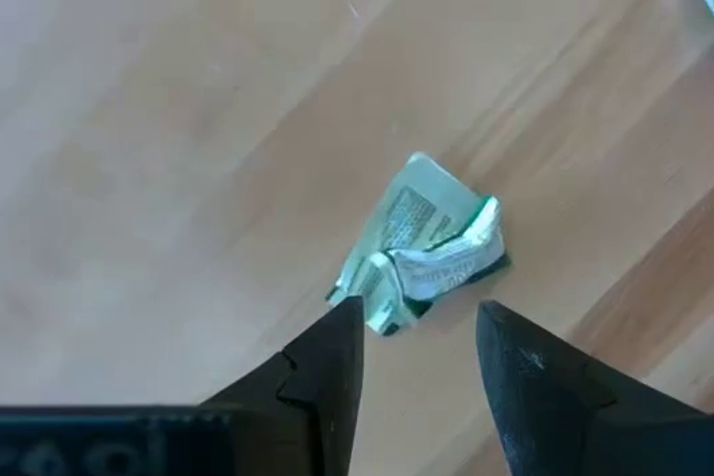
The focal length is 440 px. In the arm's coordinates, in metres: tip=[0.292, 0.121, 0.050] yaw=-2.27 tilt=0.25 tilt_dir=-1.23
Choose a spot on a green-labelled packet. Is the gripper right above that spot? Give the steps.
Green-labelled packet: pixel (427, 250)
Spot straight below the gripper: (399, 284)
Gap right in the image: about 0.011 m
Gap up in the image: about 0.012 m
Image right, in the arm's axes = (cos(yaw), sin(yaw)) = (cos(-2.27), sin(-2.27)) = (-0.644, -0.765)
Image up, in the arm's axes = (-sin(yaw), cos(yaw)) = (0.765, -0.644)
Move = gap right * image right + gap up * image up = 0.011 * (-0.644, -0.765) + 0.012 * (0.765, -0.644) = (0.002, -0.016) m
New position = tip + move = (0.292, 0.121) + (0.002, -0.016) = (0.294, 0.105) m
Distance to move = sqrt(0.002^2 + (-0.016)^2) = 0.016 m
Lined up (within 0.02 m)? 0.016 < 0.02, so yes
